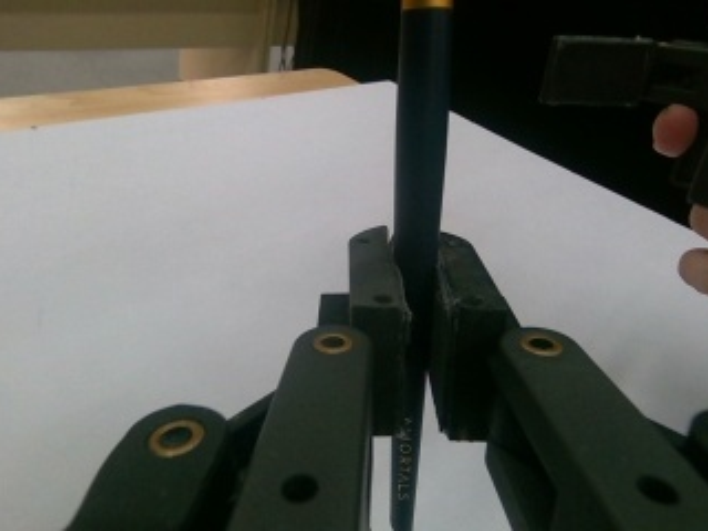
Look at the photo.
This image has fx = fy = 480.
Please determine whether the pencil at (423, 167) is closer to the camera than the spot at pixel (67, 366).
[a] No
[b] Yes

b

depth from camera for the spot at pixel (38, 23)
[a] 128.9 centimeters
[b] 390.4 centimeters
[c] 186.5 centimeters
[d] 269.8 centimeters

a

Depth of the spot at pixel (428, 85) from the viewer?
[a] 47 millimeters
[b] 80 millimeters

b

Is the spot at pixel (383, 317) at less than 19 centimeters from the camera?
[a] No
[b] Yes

b

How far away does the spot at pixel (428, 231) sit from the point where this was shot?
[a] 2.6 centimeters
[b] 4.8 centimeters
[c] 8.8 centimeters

c

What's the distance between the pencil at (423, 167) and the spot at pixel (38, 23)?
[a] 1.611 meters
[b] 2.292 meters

a

